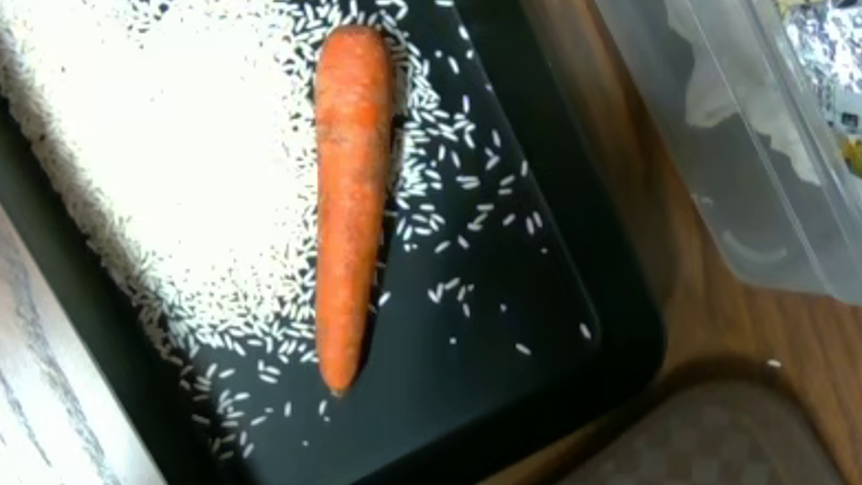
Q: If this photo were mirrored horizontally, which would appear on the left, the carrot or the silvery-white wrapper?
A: the silvery-white wrapper
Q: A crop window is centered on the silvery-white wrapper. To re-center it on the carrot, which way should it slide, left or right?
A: left
